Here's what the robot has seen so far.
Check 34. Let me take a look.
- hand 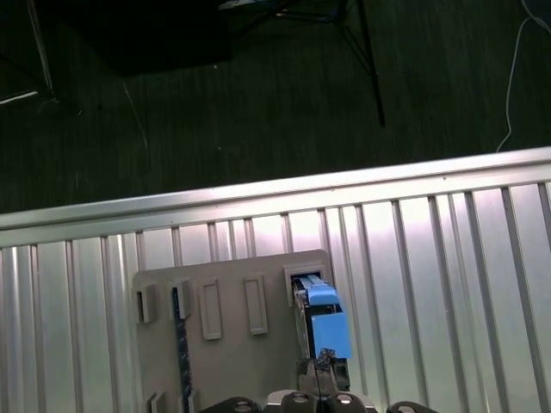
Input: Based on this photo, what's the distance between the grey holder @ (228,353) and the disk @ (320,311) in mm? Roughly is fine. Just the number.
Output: 172
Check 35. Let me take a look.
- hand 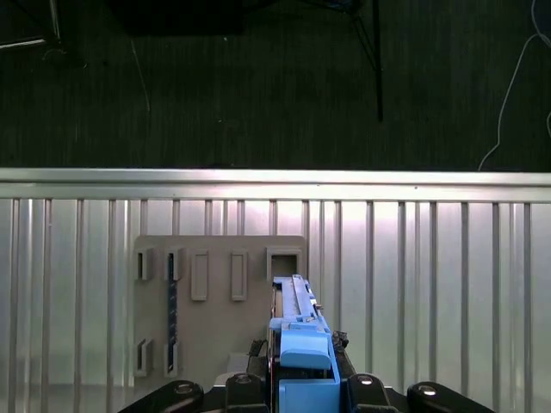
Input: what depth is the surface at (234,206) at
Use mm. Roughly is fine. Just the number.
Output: 413
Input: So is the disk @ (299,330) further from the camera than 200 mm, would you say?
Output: No.
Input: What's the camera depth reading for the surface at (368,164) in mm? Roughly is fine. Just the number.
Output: 1194
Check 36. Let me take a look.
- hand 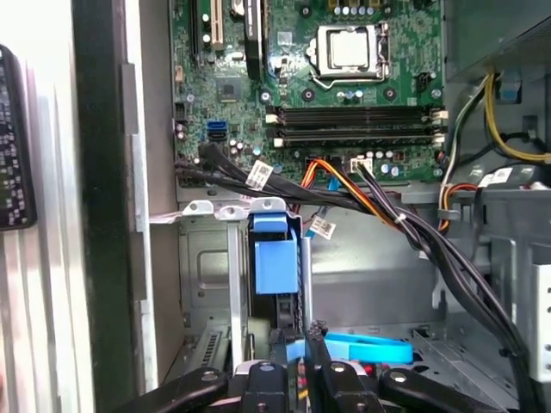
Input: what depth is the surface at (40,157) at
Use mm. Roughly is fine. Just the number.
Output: 314
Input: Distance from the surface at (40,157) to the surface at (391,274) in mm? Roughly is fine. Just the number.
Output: 352
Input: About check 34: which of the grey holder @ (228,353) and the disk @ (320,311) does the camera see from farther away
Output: grey holder
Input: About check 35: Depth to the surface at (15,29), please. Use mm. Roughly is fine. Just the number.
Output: 1157
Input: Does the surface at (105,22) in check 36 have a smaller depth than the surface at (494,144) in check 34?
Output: Yes.
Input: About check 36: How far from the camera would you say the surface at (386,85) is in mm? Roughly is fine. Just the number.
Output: 309
